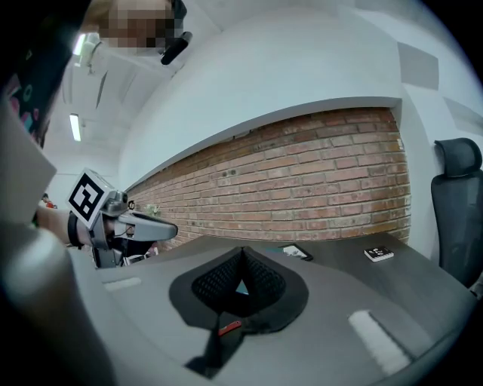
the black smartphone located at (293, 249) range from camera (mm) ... 450
